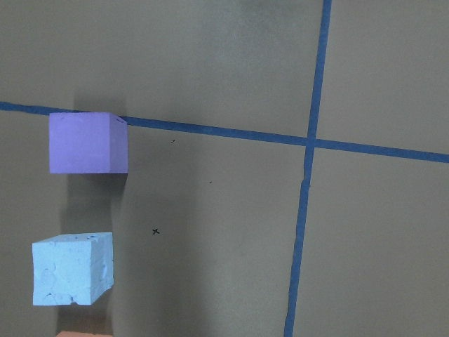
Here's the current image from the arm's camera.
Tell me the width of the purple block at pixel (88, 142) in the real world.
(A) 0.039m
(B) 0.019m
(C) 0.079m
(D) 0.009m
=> (C) 0.079m
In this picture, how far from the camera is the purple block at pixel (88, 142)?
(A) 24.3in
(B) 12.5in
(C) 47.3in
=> (B) 12.5in
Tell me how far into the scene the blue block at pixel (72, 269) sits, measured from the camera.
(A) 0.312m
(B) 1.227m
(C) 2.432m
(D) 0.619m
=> (A) 0.312m
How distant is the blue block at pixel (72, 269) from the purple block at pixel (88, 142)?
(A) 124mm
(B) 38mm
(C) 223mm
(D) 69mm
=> (A) 124mm
